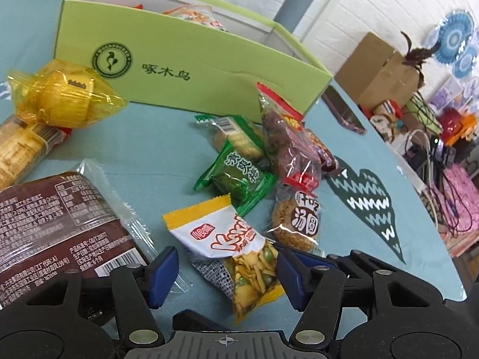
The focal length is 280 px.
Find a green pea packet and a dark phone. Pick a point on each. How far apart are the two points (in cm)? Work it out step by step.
Green pea packet: pixel (233, 174), depth ≈ 20.3 cm
Dark phone: pixel (340, 109), depth ≈ 49.2 cm
Offset across the image ≈ 25.0 cm
Depth offset = 49.2 - 20.3 = 28.9 cm
Distance = √(offset across the image² + depth offset²) = √(25.0² + 28.9²) = 38.2 cm
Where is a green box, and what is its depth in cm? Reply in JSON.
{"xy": [155, 58], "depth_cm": 21.8}
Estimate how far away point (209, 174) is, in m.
0.20
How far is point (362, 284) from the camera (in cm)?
9.2
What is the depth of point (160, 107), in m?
0.26
